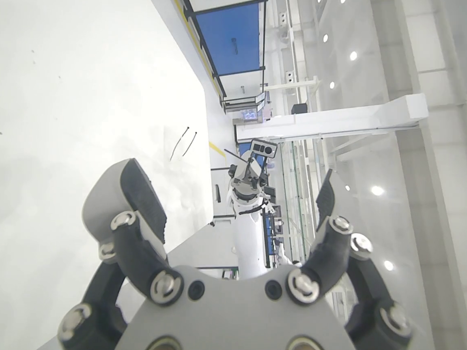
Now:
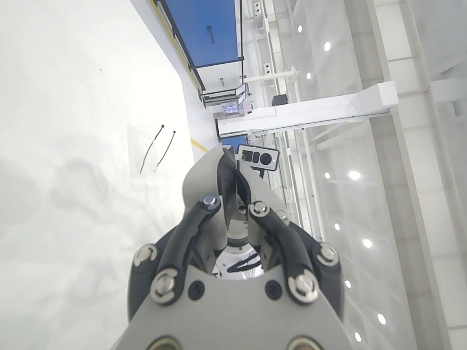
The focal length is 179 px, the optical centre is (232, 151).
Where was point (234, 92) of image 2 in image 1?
[254, 99]
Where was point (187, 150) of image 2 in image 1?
[204, 149]
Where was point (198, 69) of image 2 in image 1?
[221, 77]
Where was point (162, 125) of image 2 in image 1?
[188, 127]
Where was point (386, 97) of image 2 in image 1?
[414, 110]
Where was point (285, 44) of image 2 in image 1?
[309, 53]
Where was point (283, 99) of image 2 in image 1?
[303, 107]
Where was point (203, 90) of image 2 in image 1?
[224, 97]
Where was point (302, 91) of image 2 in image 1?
[324, 100]
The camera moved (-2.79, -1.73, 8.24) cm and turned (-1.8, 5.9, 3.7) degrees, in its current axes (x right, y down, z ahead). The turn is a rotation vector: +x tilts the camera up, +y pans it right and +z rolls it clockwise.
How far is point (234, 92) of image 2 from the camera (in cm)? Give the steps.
Match in image 1: (254, 99)
Lens distortion: small
Corrected for the turn = (254, 99) rotated by (1.8, -5.9, -3.7) degrees = (232, 92)
Parallax in x = 232 - 234 = -2 px, too small to triangulate
Estimated depth ≈ 292.4 cm
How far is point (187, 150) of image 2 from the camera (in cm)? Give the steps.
Match in image 1: (204, 149)
Lens distortion: small
Corrected for the turn = (204, 149) rotated by (1.8, -5.9, -3.7) degrees = (184, 146)
Parallax in y = 146 - 150 = -4 px, too small to triangulate
Estimated depth ≈ 59.6 cm
